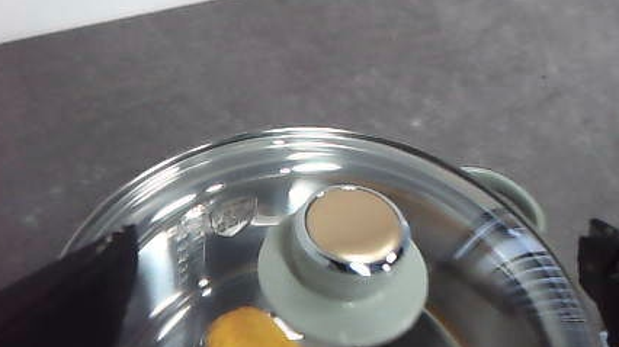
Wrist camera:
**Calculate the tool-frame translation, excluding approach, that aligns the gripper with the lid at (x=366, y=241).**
right 0.2 cm, down 6.8 cm

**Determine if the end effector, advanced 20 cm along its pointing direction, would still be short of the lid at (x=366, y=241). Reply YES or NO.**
NO

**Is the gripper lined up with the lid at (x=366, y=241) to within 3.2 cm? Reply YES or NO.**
NO

